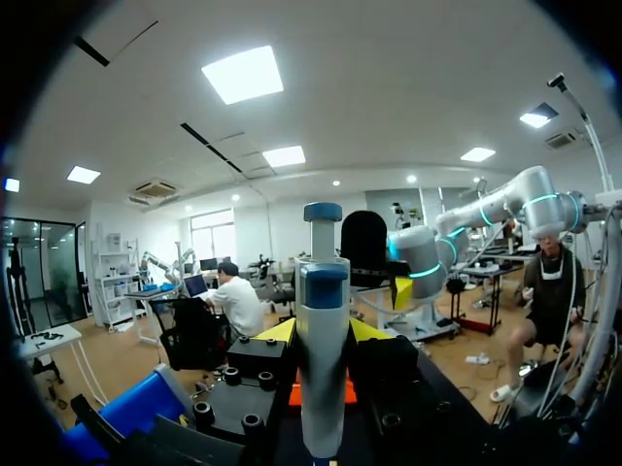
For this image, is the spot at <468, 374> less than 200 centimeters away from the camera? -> Yes
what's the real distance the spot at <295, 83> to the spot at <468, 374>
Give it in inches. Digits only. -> 117.0
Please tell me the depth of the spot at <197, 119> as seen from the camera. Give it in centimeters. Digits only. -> 163.2
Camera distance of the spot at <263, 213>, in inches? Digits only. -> 213.2
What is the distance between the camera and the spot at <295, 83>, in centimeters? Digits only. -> 148.6
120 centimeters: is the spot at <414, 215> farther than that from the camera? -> Yes
